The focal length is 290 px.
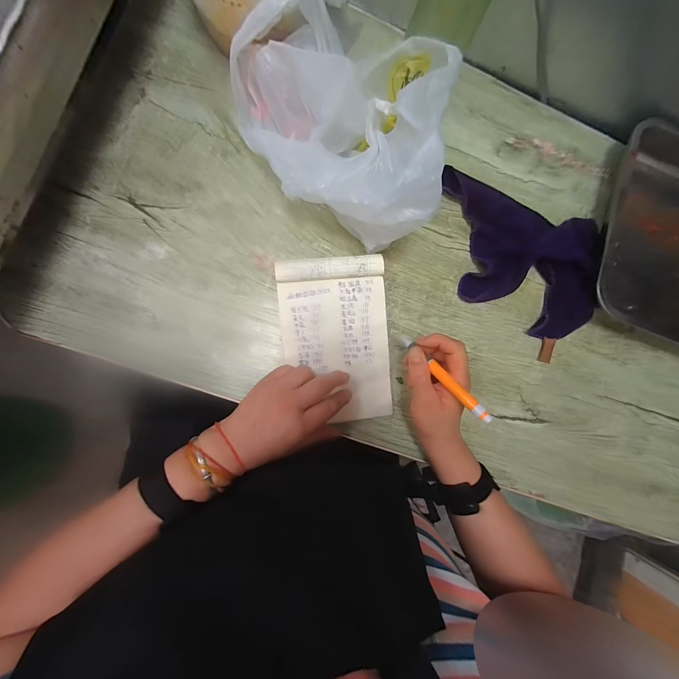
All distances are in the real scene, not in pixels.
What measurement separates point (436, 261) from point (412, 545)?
0.323 m

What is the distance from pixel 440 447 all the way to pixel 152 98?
1.742ft

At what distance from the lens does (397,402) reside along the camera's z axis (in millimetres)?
374

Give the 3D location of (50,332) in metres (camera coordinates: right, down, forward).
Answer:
(-0.322, -0.008, 0.320)

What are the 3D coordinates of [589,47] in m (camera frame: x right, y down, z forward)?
(0.331, -0.386, 0.380)

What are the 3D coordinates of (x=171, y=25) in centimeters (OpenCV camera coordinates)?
(-20.7, -38.6, 35.3)

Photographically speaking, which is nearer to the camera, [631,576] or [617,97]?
[617,97]

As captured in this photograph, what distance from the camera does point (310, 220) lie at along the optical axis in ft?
1.202

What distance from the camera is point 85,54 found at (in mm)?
283

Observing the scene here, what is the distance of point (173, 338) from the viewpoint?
1.124 ft

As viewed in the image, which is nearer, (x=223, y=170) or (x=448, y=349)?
(x=448, y=349)

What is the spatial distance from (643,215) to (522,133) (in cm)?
23.7

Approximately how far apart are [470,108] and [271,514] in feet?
1.890

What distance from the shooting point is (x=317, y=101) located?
0.315 metres

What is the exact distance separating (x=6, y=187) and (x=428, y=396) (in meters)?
0.438

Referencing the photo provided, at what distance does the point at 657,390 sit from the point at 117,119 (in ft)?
2.693

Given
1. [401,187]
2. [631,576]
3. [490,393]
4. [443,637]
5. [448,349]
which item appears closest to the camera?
[443,637]

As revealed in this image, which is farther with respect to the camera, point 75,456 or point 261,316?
point 75,456

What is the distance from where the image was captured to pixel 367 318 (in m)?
0.356

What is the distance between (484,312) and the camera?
39.5 cm

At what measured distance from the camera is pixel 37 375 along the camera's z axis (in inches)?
42.47

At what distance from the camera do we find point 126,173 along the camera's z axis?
33.9cm

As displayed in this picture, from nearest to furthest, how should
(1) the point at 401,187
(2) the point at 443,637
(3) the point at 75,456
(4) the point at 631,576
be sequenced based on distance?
1. (2) the point at 443,637
2. (1) the point at 401,187
3. (4) the point at 631,576
4. (3) the point at 75,456
